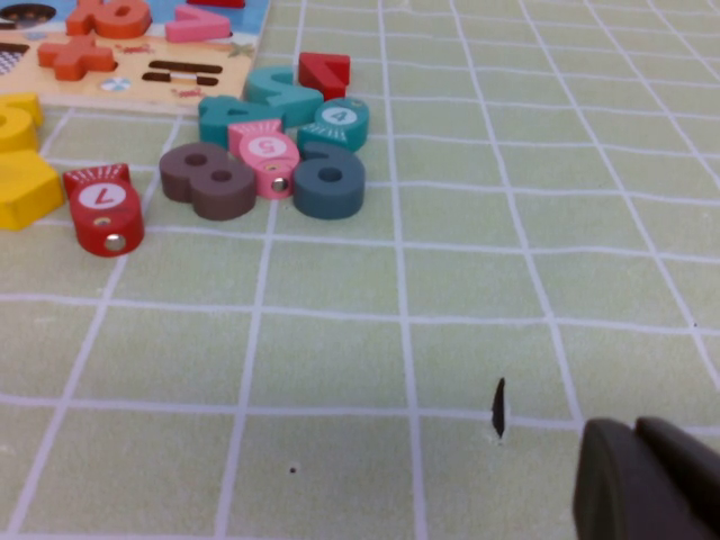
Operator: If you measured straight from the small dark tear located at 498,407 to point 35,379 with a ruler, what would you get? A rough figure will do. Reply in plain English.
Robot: As the crow flies, the small dark tear located at 498,407 to point 35,379 is 137 mm.
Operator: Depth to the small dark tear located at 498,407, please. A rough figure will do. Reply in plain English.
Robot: Measured from the camera, the small dark tear located at 498,407 is 207 mm away.
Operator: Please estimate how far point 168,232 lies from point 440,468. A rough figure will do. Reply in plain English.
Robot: The Euclidean distance from point 168,232 to point 440,468 measures 133 mm.
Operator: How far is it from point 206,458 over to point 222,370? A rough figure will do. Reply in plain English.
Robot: The distance of point 206,458 from point 222,370 is about 31 mm.
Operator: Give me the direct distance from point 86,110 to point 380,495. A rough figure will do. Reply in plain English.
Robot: Straight-line distance, point 86,110 to point 380,495: 229 mm.
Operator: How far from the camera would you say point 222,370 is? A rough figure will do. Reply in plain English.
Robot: The range from the camera to point 222,370 is 207 mm.
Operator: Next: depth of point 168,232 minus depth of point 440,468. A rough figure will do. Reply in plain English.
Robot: The extra depth of point 168,232 over point 440,468 is 64 mm.
